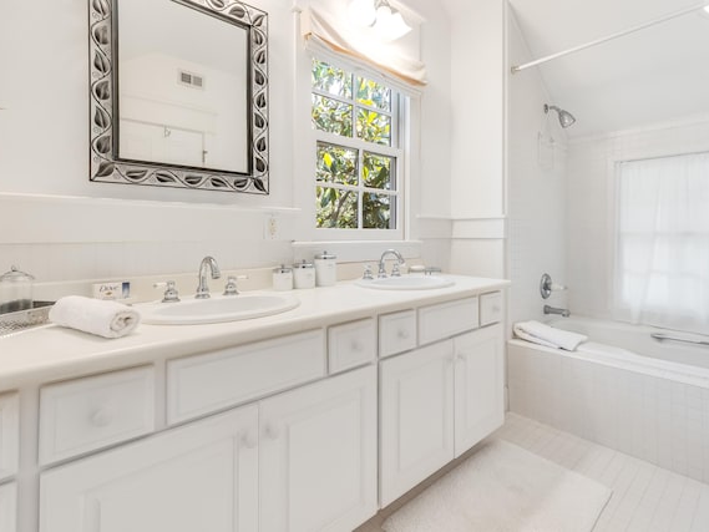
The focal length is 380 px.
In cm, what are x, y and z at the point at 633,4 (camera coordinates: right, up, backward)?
(151, 141, -200)

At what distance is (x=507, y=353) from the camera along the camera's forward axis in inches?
91.4

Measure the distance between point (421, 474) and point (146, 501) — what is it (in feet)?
3.27

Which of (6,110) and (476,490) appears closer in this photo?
(6,110)

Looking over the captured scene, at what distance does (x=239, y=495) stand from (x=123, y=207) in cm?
95

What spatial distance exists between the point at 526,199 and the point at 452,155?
574 millimetres

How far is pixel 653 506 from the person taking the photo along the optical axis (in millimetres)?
1506

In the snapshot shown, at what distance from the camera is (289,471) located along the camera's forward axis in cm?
105

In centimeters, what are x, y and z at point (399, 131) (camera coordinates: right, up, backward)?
(27, 80, -222)

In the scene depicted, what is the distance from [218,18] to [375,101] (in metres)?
0.93

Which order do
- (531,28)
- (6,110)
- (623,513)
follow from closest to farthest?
(6,110)
(623,513)
(531,28)

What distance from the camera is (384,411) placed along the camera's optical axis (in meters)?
1.31

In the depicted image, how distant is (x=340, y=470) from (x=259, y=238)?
3.03 feet

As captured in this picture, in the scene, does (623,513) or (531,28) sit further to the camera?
(531,28)

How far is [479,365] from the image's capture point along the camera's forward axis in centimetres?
171

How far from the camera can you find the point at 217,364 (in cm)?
90

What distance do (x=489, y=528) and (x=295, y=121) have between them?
1.82 m

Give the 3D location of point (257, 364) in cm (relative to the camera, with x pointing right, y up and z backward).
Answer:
(-25, -25, -97)

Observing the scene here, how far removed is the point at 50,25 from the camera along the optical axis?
114cm

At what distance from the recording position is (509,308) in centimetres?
234

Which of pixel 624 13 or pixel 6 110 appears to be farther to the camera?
pixel 624 13

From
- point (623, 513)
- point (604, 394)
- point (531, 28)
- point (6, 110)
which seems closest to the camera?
point (6, 110)

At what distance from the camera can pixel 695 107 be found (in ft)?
7.62
